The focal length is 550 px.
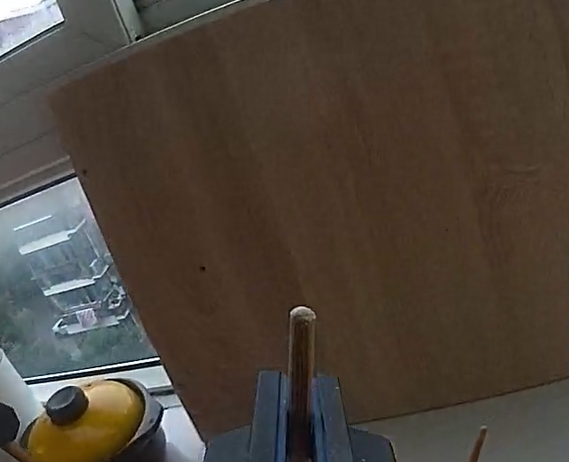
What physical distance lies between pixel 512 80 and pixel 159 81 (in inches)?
11.55

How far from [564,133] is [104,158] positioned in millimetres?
404

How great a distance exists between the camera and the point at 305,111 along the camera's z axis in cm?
43.5

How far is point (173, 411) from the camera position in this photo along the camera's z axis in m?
0.653

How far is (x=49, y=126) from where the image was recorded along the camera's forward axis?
50.7cm

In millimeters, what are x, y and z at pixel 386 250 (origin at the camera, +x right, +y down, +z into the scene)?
(88, 17, 466)

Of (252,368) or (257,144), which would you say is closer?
(257,144)

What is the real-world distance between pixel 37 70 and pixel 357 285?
1.239 ft

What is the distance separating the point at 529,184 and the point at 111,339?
22.75 inches

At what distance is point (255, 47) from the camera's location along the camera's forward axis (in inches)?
16.68

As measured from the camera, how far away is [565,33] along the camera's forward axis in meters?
0.372

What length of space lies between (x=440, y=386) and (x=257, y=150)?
288mm

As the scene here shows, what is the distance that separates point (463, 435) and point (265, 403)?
0.435 metres

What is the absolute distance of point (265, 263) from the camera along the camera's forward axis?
0.491 metres

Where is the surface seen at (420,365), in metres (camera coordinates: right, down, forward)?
(0.131, 0.130, 0.501)

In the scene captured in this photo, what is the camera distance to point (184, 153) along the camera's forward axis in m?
0.466

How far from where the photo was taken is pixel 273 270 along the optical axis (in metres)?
0.492

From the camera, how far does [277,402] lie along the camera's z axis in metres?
0.108

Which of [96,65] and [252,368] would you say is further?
[252,368]

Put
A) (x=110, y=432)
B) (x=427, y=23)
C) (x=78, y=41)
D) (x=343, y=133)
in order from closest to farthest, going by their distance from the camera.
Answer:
1. (x=427, y=23)
2. (x=343, y=133)
3. (x=78, y=41)
4. (x=110, y=432)

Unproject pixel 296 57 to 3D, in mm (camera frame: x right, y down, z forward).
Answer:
(9, -139, 421)

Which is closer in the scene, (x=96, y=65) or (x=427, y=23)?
(x=427, y=23)

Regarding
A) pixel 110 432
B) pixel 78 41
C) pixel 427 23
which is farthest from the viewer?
pixel 110 432
